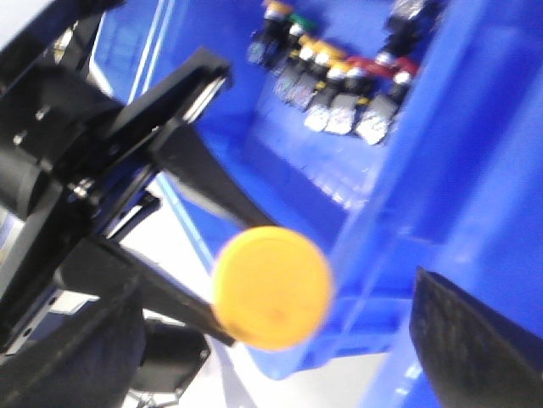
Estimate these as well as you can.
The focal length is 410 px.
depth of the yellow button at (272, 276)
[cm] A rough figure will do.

approximately 12 cm

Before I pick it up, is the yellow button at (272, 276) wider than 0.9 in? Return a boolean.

true

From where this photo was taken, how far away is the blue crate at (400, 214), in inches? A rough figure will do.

approximately 8 in

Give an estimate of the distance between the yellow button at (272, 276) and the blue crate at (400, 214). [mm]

approximately 104 mm

